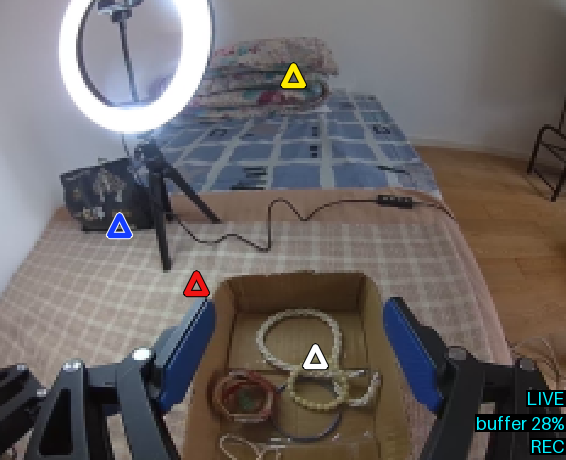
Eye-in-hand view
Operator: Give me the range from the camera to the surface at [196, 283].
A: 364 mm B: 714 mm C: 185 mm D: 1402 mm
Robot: A
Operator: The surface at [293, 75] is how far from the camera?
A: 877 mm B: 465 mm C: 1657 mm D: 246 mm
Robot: A
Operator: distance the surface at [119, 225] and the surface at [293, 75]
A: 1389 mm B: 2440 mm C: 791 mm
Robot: C
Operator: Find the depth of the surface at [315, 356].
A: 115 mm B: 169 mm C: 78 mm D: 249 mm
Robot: D
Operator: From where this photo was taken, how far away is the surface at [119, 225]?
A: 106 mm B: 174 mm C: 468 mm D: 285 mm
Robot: C
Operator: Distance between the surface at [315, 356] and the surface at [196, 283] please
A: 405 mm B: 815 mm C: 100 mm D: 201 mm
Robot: D
